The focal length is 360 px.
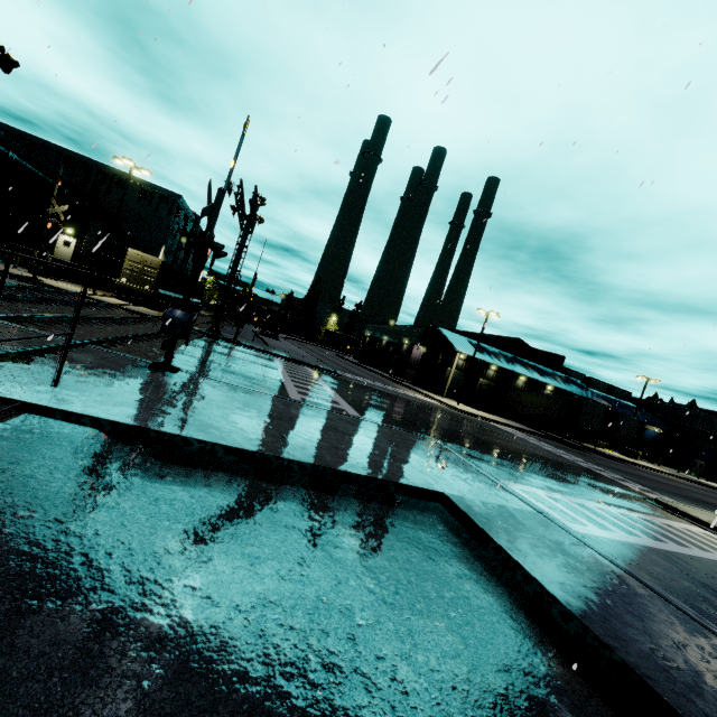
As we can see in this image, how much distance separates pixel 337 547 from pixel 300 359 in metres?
24.5

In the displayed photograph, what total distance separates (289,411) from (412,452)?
11.5ft

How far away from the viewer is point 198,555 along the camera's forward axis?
150 inches

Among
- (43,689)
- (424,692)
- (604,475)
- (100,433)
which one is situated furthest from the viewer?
(604,475)

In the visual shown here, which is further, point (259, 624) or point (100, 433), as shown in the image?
point (100, 433)

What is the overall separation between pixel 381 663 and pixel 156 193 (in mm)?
64158

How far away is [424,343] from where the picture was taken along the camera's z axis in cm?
4709

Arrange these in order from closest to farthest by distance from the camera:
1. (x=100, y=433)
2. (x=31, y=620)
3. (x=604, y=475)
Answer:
1. (x=31, y=620)
2. (x=100, y=433)
3. (x=604, y=475)

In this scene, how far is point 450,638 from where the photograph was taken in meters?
3.86

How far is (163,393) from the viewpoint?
24.7 feet

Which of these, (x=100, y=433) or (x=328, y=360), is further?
(x=328, y=360)

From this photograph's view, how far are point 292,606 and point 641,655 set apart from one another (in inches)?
148

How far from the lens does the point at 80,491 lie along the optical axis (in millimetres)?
3879

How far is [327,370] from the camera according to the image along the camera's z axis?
27.4 meters

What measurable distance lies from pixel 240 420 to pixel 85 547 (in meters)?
4.30

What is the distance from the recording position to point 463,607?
4453mm

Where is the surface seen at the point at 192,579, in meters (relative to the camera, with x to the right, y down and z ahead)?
(-1.60, 2.13, 3.46)

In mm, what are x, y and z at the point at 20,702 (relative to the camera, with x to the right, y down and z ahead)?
(-1929, 1967, 2047)

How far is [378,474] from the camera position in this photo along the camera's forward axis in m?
6.92

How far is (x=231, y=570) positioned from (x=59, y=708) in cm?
174

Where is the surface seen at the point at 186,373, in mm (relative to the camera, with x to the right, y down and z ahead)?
(-4868, 428, 10148)

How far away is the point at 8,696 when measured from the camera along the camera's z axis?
80.5 inches

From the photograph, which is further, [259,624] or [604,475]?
[604,475]
